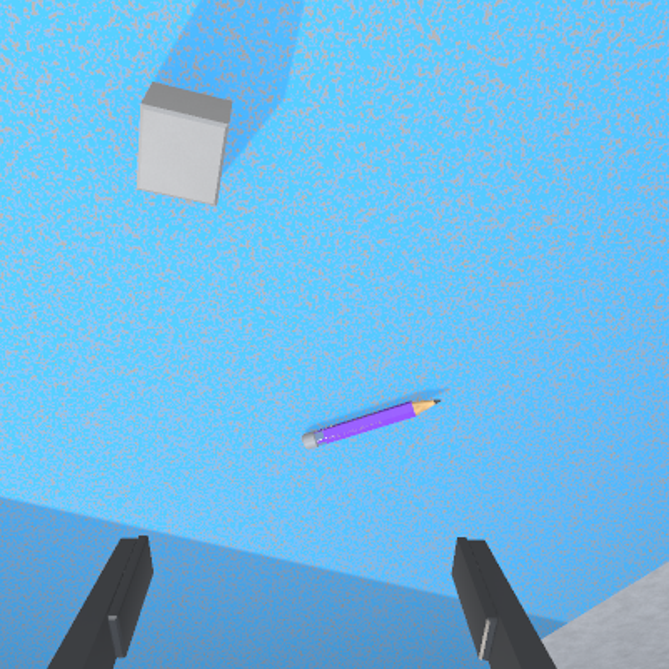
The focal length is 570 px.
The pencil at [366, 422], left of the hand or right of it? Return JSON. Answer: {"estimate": "right"}
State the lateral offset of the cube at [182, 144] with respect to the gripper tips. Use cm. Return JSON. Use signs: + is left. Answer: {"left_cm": 4.4}
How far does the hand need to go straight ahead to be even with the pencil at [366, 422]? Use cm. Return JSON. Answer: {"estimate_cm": 19.2}
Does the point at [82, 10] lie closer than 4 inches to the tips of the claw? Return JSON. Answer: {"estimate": false}
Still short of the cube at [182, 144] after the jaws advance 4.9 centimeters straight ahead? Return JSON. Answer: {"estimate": true}
